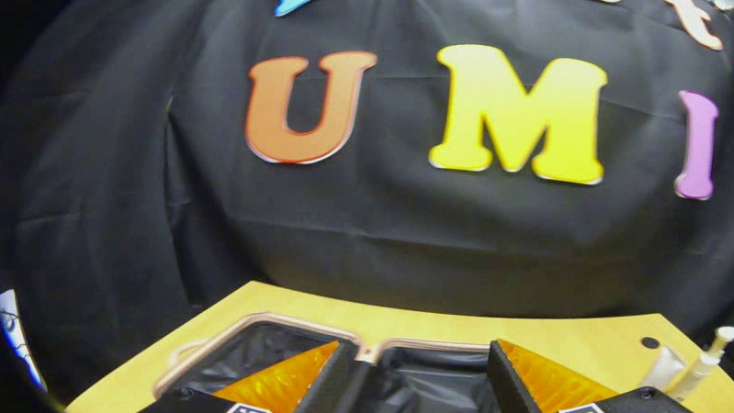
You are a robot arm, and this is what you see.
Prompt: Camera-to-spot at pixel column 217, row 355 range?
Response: approx. 33.3 cm

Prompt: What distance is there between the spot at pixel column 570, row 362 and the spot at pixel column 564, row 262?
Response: approx. 23.6 cm

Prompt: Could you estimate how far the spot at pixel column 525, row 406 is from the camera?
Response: approx. 6.7 cm

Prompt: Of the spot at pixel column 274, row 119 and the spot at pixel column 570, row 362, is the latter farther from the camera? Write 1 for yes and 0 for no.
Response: 0

